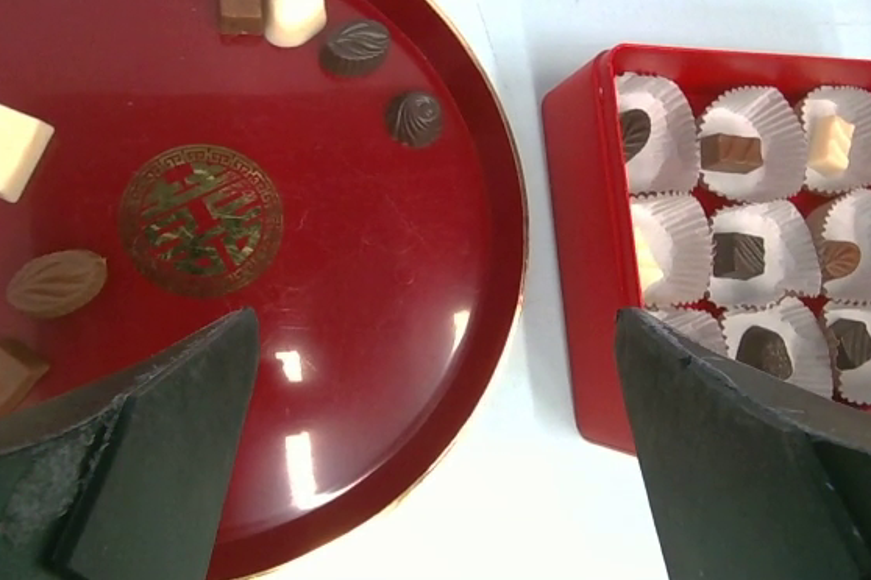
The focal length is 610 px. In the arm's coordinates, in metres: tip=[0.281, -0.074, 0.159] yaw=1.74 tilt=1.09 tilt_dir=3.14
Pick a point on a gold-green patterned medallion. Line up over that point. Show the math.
Gold-green patterned medallion: pixel (199, 219)
Going straight down, the gripper lands at: (340, 342)
Offset right in the picture ~ -0.066 m
Offset up in the picture ~ 0.055 m
Picture right, in the arm's axes = (cos(yaw), sin(yaw)) = (cos(1.74), sin(1.74)) = (-0.168, 0.986)
Picture up, in the arm's axes = (-sin(yaw), cos(yaw)) = (-0.986, -0.168)
Move = offset right * picture right + offset up * picture up = -0.066 * (-0.168, 0.986) + 0.055 * (-0.986, -0.168) = (-0.043, -0.074) m
Goal = tip + move = (0.281, -0.074) + (-0.043, -0.074) = (0.238, -0.148) m
Distance to move = sqrt((-0.043)**2 + (-0.074)**2) = 0.086 m
Lined up before the move (within 0.02 m)? 0.086 >= 0.02, so no
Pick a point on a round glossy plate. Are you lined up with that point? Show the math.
Round glossy plate: pixel (405, 278)
Going straight down, the gripper lands at: (340, 342)
Offset right in the picture ~ 0.031 m
Offset up in the picture ~ 0.031 m
Picture right, in the arm's axes = (cos(yaw), sin(yaw)) = (cos(1.74), sin(1.74)) = (-0.168, 0.986)
Picture up, in the arm's axes = (-sin(yaw), cos(yaw)) = (-0.986, -0.168)
Move = offset right * picture right + offset up * picture up = 0.031 * (-0.168, 0.986) + 0.031 * (-0.986, -0.168) = (-0.036, 0.025) m
Goal = tip + move = (0.281, -0.074) + (-0.036, 0.025) = (0.245, -0.049) m
Distance to move = sqrt((-0.036)**2 + 0.025**2) = 0.044 m
Lined up (within 0.02 m)? 0.044 >= 0.02, so no
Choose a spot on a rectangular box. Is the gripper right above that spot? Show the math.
Rectangular box: pixel (579, 262)
Going straight down, the gripper lands at: (340, 342)
Offset right in the picture ~ 0.118 m
Offset up in the picture ~ 0.040 m
Picture right, in the arm's axes = (cos(yaw), sin(yaw)) = (cos(1.74), sin(1.74)) = (-0.168, 0.986)
Picture up, in the arm's axes = (-sin(yaw), cos(yaw)) = (-0.986, -0.168)
Move = offset right * picture right + offset up * picture up = 0.118 * (-0.168, 0.986) + 0.040 * (-0.986, -0.168) = (-0.059, 0.110) m
Goal = tip + move = (0.281, -0.074) + (-0.059, 0.110) = (0.222, 0.036) m
Distance to move = sqrt((-0.059)**2 + 0.110**2) = 0.125 m
Lined up (within 0.02 m)? 0.125 >= 0.02, so no
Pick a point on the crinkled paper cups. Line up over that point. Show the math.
Crinkled paper cups: pixel (764, 130)
Going straight down, the gripper lands at: (340, 342)
Offset right in the picture ~ 0.256 m
Offset up in the picture ~ 0.130 m
Picture right, in the arm's axes = (cos(yaw), sin(yaw)) = (cos(1.74), sin(1.74)) = (-0.168, 0.986)
Picture up, in the arm's axes = (-sin(yaw), cos(yaw)) = (-0.986, -0.168)
Move = offset right * picture right + offset up * picture up = 0.256 * (-0.168, 0.986) + 0.130 * (-0.986, -0.168) = (-0.171, 0.231) m
Goal = tip + move = (0.281, -0.074) + (-0.171, 0.231) = (0.110, 0.157) m
Distance to move = sqrt((-0.171)**2 + 0.231**2) = 0.287 m
Lined up before the move (within 0.02 m)? 0.287 >= 0.02, so no
